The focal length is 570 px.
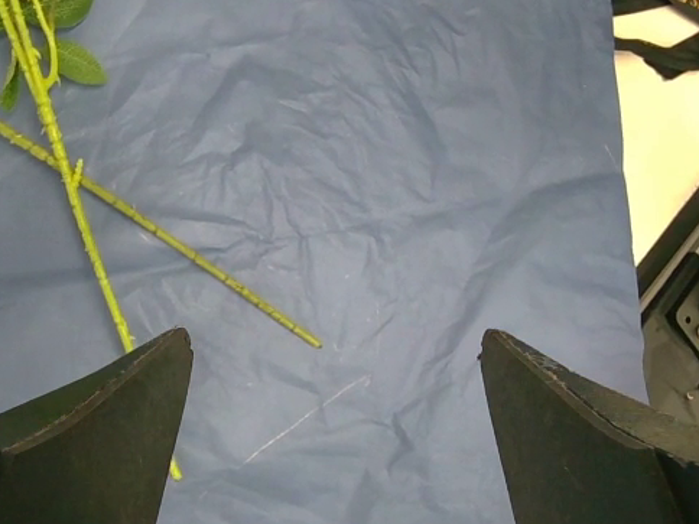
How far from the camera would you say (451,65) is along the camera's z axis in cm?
39.2

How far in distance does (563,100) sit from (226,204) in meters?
0.259

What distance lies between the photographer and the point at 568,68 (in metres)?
0.418

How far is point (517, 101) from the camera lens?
41.0 cm

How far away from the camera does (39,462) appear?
7.4 centimetres

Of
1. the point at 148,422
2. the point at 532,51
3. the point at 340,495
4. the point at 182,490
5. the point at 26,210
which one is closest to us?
the point at 148,422

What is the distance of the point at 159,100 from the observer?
0.329 metres

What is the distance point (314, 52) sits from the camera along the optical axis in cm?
36.1

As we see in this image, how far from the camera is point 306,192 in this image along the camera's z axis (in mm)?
360

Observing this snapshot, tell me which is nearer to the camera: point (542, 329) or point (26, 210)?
point (26, 210)

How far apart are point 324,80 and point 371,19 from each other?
2.10 inches

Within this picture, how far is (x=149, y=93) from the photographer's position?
0.327 metres

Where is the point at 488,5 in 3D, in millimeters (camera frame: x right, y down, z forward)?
(97, -179, 399)

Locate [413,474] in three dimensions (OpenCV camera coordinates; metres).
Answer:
(0.044, 0.146, 0.387)

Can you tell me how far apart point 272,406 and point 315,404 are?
0.029m

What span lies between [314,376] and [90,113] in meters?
0.205

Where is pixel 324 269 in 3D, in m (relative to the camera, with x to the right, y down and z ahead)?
(-0.016, 0.005, 0.365)

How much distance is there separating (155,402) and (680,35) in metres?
0.521

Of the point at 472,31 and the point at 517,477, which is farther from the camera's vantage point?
the point at 472,31

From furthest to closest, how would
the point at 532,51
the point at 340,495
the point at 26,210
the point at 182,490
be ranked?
the point at 532,51, the point at 340,495, the point at 182,490, the point at 26,210

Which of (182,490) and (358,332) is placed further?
(358,332)

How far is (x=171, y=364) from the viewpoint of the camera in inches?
5.15

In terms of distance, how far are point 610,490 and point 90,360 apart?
301mm
